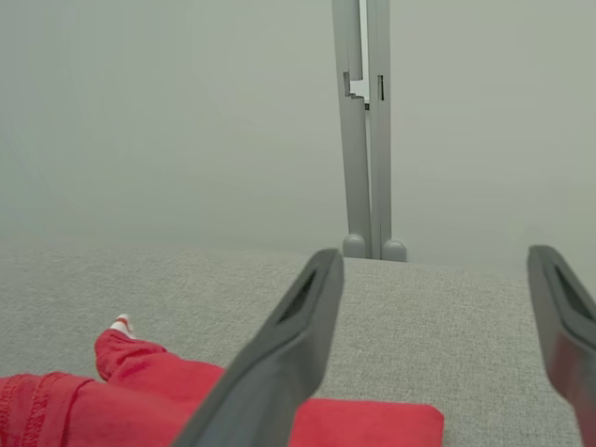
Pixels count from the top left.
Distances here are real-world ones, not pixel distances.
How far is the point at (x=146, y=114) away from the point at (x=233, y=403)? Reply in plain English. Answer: Around 82.1 cm, point to point.
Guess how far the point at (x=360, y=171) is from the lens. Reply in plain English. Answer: 74.0 cm.
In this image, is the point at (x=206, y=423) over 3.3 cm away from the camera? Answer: Yes.
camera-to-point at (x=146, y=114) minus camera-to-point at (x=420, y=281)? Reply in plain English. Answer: The point at (x=146, y=114) sits 43.3 cm further back.
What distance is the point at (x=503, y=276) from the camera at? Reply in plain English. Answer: Depth: 39.9 cm.
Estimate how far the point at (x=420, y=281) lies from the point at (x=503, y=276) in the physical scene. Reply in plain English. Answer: Just about 8.0 cm.
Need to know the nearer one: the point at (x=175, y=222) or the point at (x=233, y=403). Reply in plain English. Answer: Should be the point at (x=233, y=403).
